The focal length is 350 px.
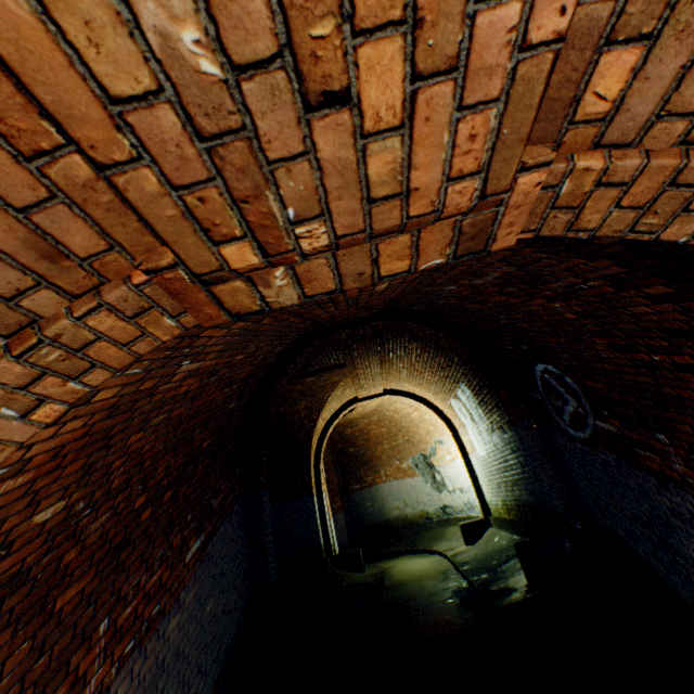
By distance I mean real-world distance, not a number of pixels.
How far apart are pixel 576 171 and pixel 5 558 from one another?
276 centimetres

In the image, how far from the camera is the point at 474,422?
830 cm

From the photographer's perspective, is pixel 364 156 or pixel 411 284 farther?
pixel 411 284

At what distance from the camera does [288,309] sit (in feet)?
6.68

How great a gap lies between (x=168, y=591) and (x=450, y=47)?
4.14 metres

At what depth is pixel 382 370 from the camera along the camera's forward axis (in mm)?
9453

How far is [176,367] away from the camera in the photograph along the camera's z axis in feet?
7.02

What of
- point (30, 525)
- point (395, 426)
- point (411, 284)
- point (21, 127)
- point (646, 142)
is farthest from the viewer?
point (395, 426)

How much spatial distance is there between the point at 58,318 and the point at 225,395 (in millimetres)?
3297

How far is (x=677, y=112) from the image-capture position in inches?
30.6

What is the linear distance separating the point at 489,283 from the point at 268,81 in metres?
2.58

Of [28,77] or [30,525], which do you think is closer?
[28,77]

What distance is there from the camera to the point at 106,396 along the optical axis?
1.68 meters

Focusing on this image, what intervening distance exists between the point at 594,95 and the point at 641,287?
156cm

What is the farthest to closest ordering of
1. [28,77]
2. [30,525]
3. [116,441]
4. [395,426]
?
[395,426] → [116,441] → [30,525] → [28,77]

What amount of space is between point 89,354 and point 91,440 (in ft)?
3.90

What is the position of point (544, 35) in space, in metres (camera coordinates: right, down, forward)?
(0.32, -0.50, 0.56)

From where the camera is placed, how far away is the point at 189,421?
3297 millimetres

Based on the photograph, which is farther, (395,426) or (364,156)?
(395,426)

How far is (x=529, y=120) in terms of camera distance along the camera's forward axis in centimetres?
69

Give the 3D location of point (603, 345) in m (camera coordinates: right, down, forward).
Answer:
(2.14, -0.01, 2.89)

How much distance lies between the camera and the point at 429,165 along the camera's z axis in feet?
2.41

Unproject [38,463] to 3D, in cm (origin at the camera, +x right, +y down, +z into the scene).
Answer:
(-139, 52, 156)
